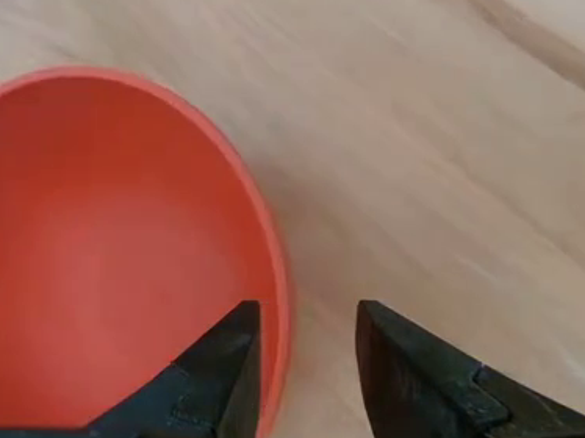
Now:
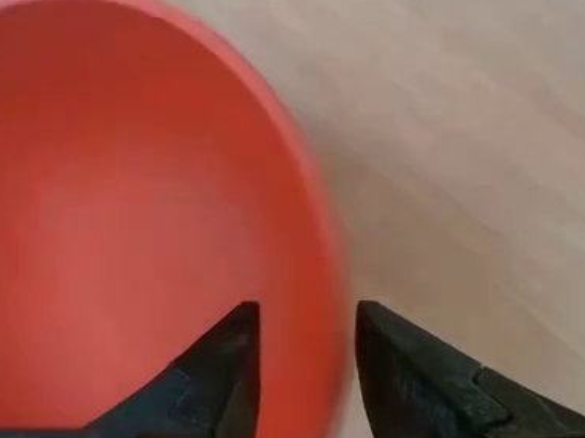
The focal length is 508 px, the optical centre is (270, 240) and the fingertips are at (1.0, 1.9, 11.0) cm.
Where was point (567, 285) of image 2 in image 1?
[470, 302]
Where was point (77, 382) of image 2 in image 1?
[77, 384]
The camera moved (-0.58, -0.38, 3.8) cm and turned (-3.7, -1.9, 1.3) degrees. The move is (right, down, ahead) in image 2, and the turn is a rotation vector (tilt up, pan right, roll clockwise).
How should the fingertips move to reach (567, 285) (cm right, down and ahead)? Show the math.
Match in image 1: (470, 302)
Lens distortion: small
With the camera's turn undone = (470, 302) rotated by (3.7, 1.9, -1.3) degrees = (490, 265)
Disparity in x = 490 - 567 = -77 px
Pixels from centre = 490 - 270 = 220 px
Depth = (focal length × move right - pixels from centre × move ahead) / disparity = (508 × (-0.58) - 220 × 3.8) / (-77) = (-294.64 - 836) / (-77) = -1130.64 / (-77) = 14.7 cm
Right of the camera = (x - centre x) × depth / focal length = (567 - 270) × 14.7 / 508 = 8.6 cm
Down from the camera = (y - centre y) × depth / focal length = (285 - 240) × 14.7 / 508 = 1.3 cm
From the fingertips = (right, down, depth) - fingertips = (8.6, 1.3, 14.7) - (1.0, 1.9, 11.0) = (7.6, -0.6, 3.7) cm
If I closed now, would that point be between the fingertips? no
